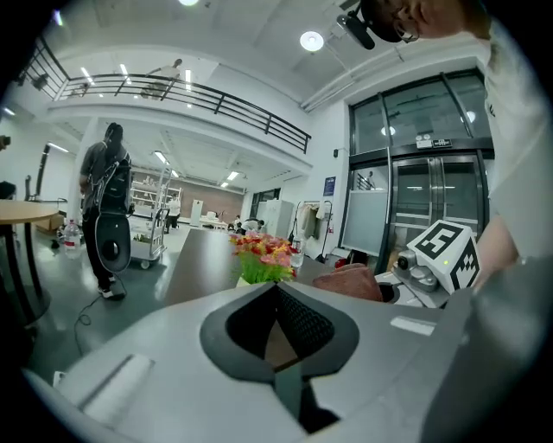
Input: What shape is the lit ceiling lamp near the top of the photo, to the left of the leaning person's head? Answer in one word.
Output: Round
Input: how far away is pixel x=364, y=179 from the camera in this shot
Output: 255 cm.
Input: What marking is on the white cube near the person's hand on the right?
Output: It has blocky black-and-white square patterns on its faces.
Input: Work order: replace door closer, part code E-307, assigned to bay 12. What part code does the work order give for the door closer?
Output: E-307
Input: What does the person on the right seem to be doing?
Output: Handling a device with a patterned cube
